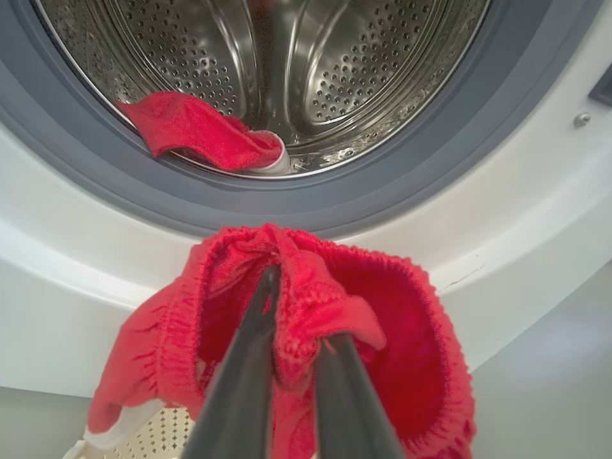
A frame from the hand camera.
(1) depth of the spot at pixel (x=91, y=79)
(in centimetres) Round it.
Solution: Around 22 centimetres
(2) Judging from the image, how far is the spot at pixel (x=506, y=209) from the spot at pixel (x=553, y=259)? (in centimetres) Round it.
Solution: Around 6 centimetres
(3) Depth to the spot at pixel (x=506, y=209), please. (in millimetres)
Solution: Around 224 millimetres
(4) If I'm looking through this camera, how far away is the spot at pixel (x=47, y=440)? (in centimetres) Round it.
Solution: Around 32 centimetres
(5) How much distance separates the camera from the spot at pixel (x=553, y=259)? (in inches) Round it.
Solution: Around 9 inches
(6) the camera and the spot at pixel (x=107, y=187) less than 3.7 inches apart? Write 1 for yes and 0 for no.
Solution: 0
